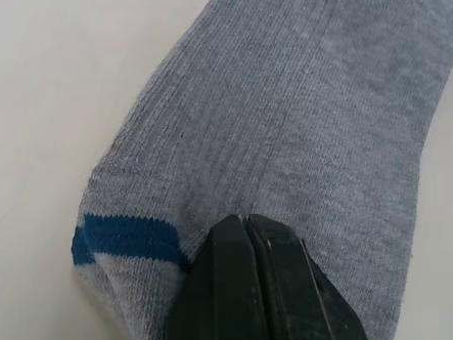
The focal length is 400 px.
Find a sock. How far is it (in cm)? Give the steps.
Position in the image: (287, 110)
Edge pixels: (133, 109), (416, 191)
Span in pixels = sqrt((416 - 133)**2 + (191 - 109)**2) = 295 px
True span ~ 7.5 cm
Distance = focal length * true span / span in pixels = 400 * 7.5 / 295 = 10.2 cm
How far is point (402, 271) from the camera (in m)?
0.097
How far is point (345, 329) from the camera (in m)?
0.061
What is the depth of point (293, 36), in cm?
11.2
